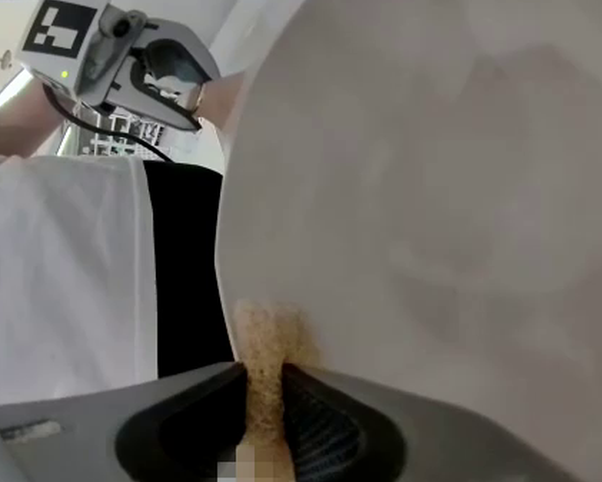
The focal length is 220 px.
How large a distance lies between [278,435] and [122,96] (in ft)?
0.94

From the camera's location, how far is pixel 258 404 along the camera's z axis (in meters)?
0.09

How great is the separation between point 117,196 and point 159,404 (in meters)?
0.20

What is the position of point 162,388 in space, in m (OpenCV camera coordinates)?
(-0.048, 0.053, 0.058)

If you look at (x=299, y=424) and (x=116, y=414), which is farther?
(x=299, y=424)

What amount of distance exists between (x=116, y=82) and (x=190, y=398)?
0.25 metres

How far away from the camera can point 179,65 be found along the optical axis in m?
0.17

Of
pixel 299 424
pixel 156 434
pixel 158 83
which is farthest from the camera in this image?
pixel 158 83

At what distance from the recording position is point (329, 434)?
0.198 ft

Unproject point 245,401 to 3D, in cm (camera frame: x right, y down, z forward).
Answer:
(-2.5, 7.9, 8.8)

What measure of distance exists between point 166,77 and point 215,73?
0.212 feet

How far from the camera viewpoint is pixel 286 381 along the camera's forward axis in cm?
9.0

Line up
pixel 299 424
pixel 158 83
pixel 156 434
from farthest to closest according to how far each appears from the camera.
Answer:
pixel 158 83 → pixel 299 424 → pixel 156 434

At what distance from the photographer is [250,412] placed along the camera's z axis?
8.6 centimetres

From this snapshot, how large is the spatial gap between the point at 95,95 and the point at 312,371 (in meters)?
0.27

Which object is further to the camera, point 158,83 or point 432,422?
point 158,83

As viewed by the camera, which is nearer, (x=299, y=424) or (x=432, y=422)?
(x=432, y=422)

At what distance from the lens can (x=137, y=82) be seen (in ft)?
0.48

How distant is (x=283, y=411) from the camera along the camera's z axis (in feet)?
0.29

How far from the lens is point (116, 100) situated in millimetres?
138

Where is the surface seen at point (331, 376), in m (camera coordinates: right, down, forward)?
(0.015, 0.059, 0.085)

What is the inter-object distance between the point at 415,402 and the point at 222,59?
0.45 meters

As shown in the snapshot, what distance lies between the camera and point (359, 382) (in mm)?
78
